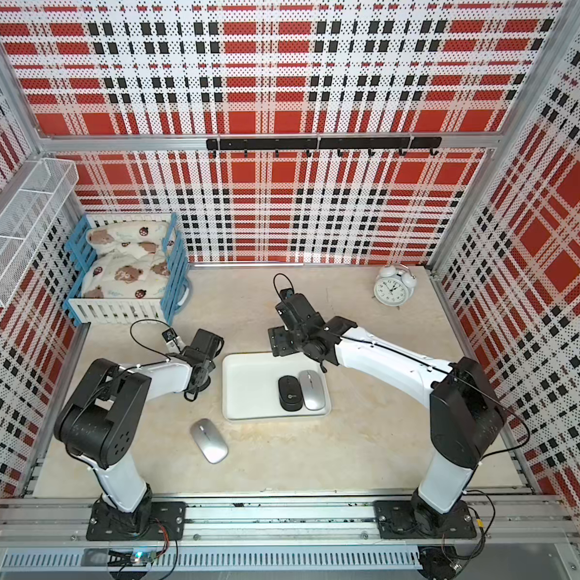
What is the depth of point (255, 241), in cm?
123.7
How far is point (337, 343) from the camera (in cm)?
60.9
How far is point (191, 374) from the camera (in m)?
0.698
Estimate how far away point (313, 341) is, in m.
0.644
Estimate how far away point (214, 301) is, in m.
1.145
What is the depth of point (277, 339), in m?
0.802
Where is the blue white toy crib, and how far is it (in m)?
(121, 268), 1.091 m
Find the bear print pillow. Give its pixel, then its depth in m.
(148, 237), 1.095 m
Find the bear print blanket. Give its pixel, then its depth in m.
(108, 274), 1.088 m
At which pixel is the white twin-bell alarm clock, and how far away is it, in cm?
(394, 286), 106.5 cm
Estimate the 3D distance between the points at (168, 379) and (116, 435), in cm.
16.2
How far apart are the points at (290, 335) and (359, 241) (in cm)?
59.5
